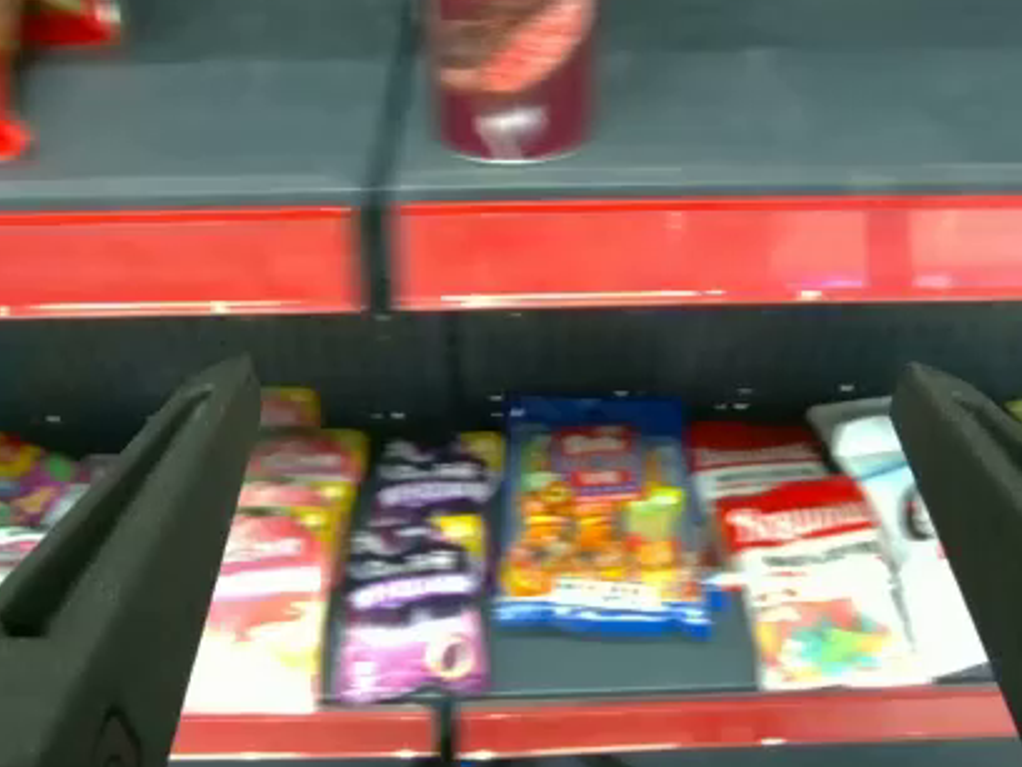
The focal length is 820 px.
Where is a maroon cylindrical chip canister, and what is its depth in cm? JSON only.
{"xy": [519, 61], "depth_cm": 29.9}
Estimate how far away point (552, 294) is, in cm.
31.7
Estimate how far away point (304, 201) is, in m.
0.314
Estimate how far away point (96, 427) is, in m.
0.793
